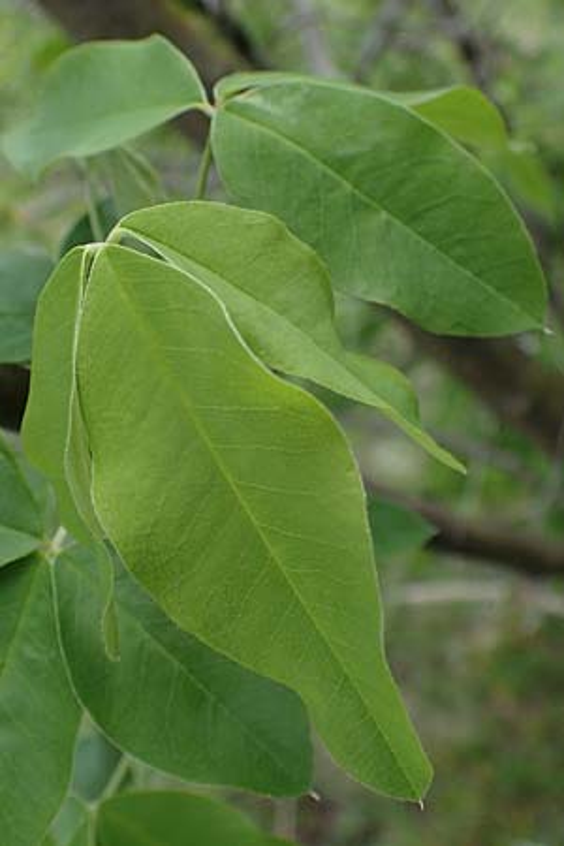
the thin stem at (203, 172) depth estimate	30 centimetres
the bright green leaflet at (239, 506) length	7 centimetres
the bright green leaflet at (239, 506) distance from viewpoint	23 centimetres
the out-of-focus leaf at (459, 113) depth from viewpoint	30 centimetres
